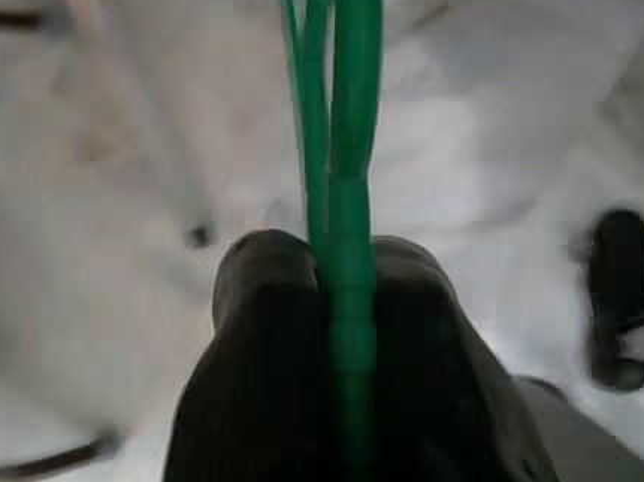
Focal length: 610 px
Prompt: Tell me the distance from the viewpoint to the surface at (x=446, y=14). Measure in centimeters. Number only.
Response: 63.5

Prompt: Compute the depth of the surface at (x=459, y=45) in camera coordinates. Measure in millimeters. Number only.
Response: 637

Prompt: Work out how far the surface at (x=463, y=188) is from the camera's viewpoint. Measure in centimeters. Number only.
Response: 64.5

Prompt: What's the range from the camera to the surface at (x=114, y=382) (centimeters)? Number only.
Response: 65.1

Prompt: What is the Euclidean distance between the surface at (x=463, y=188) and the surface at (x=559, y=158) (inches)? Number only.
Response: 4.2

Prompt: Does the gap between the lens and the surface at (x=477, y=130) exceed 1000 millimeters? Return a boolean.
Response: False

